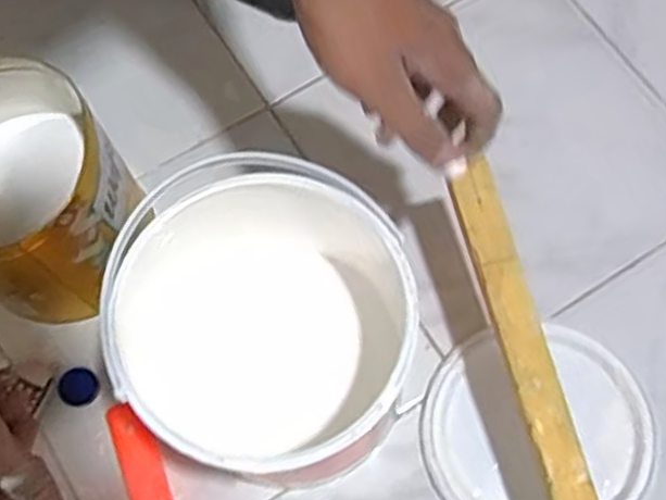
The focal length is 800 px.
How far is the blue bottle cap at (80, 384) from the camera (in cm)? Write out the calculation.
Edges: (56, 387), (99, 387)
Physical span ~ 3.4 cm
Apparent span = 99 - 56 = 43 px
Distance = focal length * physical span / apparent span = 800 * 3.4 / 43 = 63.3 cm
